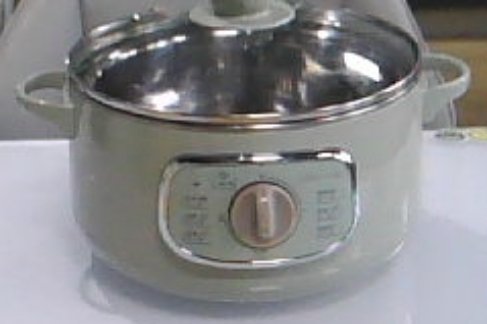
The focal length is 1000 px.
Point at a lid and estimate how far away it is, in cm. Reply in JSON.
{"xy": [243, 62], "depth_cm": 63.9}
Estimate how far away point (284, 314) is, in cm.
65.0
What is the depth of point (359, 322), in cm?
63.8
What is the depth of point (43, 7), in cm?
100.8
